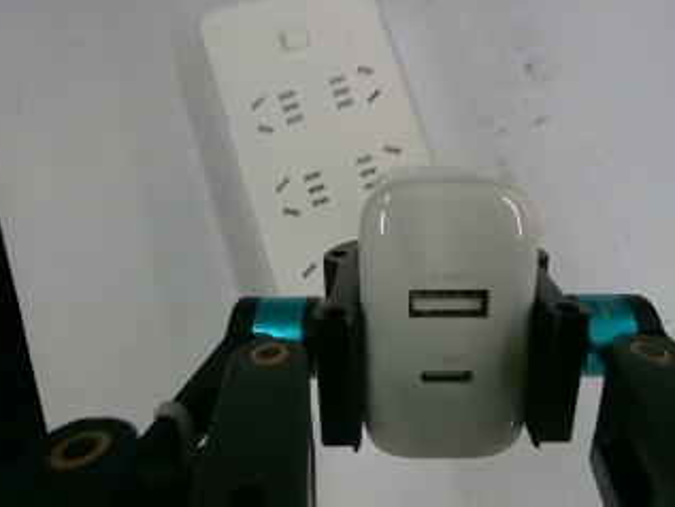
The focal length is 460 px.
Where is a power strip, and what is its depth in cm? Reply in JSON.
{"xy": [316, 99], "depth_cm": 22.1}
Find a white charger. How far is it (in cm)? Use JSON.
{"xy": [448, 243], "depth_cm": 8.1}
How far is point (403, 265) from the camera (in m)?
0.08
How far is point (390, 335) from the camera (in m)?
0.08
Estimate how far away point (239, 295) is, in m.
0.24
